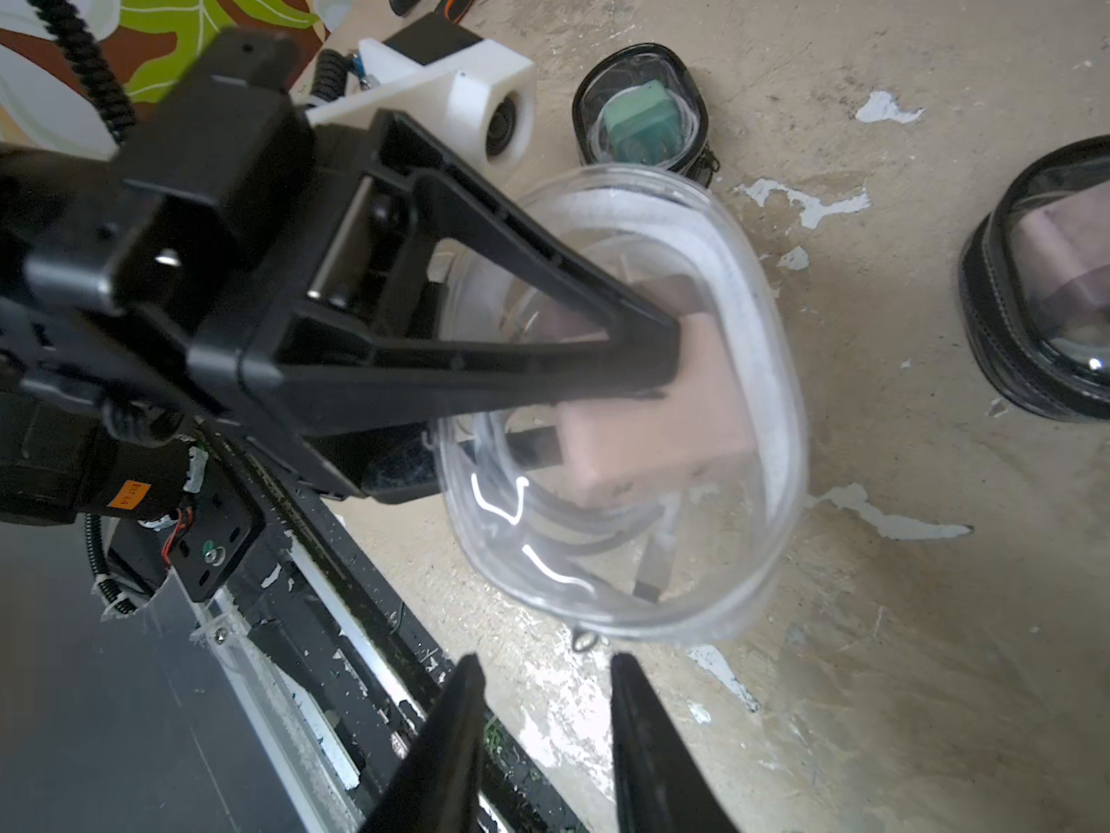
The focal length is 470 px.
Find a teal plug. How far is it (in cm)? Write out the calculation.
Position in the image: (640, 119)
Edges: (608, 135), (680, 115)
Size in the image = √((680 - 608)² + (135 - 115)²) = 75 px
Actual size ≈ 4.3 cm
Distance = focal length × actual size / size in the image = 470 × 4.3 / 75 = 26.9 cm
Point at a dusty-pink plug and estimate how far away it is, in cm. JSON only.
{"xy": [666, 439], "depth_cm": 10.0}
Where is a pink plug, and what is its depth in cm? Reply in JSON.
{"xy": [1096, 287], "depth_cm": 17.9}
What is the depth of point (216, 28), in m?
0.497
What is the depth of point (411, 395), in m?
0.086
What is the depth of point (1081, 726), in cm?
16.8
